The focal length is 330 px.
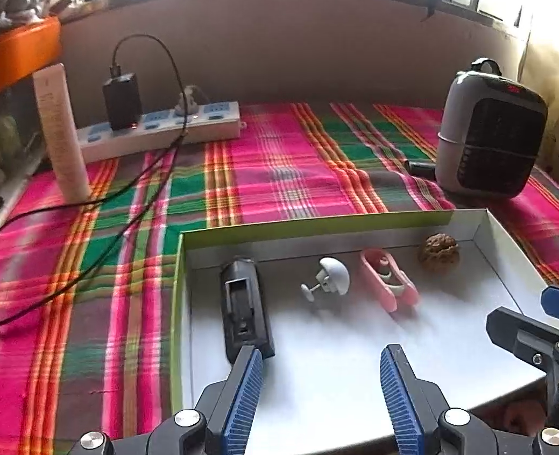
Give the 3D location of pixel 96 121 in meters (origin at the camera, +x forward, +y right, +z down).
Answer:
(0.527, -0.342, -0.202)

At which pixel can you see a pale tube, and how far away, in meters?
(62,134), 0.265 meters

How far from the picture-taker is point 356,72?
559 mm

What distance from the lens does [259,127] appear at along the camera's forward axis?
0.433m

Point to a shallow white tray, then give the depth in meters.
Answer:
(501,260), 0.223 meters

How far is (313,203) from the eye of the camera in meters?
0.296

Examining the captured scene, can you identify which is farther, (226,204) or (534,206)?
(534,206)

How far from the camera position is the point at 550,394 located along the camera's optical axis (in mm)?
73

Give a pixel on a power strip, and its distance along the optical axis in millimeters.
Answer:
[158, 132], 380 millimeters

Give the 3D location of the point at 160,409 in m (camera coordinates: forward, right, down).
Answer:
(0.156, -0.069, 0.097)

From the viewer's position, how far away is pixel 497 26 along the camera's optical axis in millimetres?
510

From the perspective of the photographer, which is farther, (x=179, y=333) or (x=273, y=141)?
(x=273, y=141)

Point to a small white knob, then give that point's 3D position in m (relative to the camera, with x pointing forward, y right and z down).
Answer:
(332, 277), at (0.201, 0.032, 0.030)

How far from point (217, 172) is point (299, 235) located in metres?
0.146

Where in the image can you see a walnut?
(438, 250)

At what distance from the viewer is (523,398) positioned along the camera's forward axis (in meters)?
0.134

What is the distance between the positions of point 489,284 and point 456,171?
12.4 cm

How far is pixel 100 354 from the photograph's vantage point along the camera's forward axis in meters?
0.181

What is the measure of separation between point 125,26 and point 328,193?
46.6 cm

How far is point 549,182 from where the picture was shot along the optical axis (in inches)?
14.74

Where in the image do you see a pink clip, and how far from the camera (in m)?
[387, 277], 0.211 m

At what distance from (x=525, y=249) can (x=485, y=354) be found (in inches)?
5.72

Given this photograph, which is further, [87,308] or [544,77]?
[544,77]
